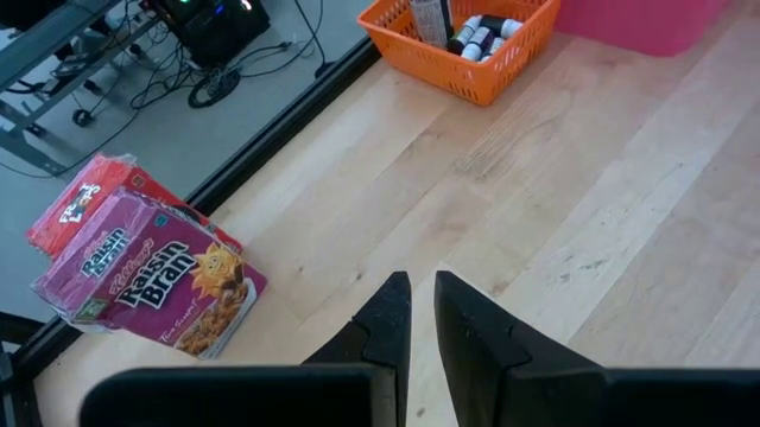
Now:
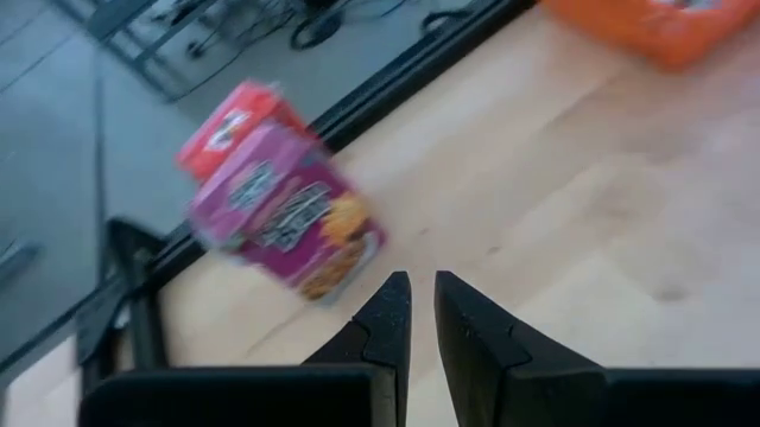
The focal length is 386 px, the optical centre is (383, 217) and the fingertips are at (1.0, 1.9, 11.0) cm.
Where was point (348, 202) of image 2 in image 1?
[214, 254]
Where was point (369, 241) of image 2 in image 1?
[250, 286]
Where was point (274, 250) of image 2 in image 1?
[140, 311]
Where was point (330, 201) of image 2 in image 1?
[194, 255]
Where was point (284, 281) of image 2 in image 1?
[158, 340]
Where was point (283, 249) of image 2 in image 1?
[150, 309]
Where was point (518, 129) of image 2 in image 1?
[373, 166]
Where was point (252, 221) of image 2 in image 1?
[107, 286]
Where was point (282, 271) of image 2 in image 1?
[153, 330]
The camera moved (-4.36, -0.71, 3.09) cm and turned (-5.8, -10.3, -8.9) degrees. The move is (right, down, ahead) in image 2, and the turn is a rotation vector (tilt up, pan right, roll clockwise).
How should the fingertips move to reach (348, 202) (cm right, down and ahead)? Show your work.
Same point in image 1: (214, 254)
Lens distortion: small
Without the rotation = (214, 254) rotated by (5.8, 10.3, 8.9) degrees = (291, 194)
Parallax in x = 291 − 348 = -57 px
Pixels from centre = 291 − 383 = -92 px
Depth = (focal length × move right − pixels from centre × move ahead) ÷ parallax = (386 × (-4.36) − (-92) × 3.09) ÷ (-57) = (-1682.96 − (-284.28)) ÷ (-57) = -1398.68 ÷ (-57) = 24.5 cm
Right of the camera = (x − centre x) × depth ÷ focal length = (348 − 383) × 24.5 ÷ 386 = -2.2 cm
Down from the camera = (y − centre y) × depth ÷ focal length = (202 − 217) × 24.5 ÷ 386 = -1.0 cm
From the fingertips = (right, down, depth) − fingertips = (-2.2, -1.0, 24.5) − (1.0, 1.9, 11.0) = (-3.2, -2.9, 13.5) cm
Between the fingers? no
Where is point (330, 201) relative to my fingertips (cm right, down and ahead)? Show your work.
Same point in image 1: (194, 255)
Lens distortion: small
Without the rotation = (194, 255) rotated by (5.8, 10.3, 8.9) degrees = (273, 192)
Parallax in x = 273 − 330 = -57 px
Pixels from centre = 273 − 383 = -110 px
Depth = (focal length × move right − pixels from centre × move ahead) ÷ parallax = (386 × (-4.36) − (-110) × 3.09) ÷ (-57) = (-1682.96 − (-339.9)) ÷ (-57) = -1343.06 ÷ (-57) = 23.6 cm
Right of the camera = (x − centre x) × depth ÷ focal length = (330 − 383) × 23.6 ÷ 386 = -3.2 cm
Down from the camera = (y − centre y) × depth ÷ focal length = (201 − 217) × 23.6 ÷ 386 = -1.0 cm
From the fingertips = (right, down, depth) − fingertips = (-3.2, -1.0, 23.6) − (1.0, 1.9, 11.0) = (-4.2, -2.9, 12.6) cm
Between the fingers? no
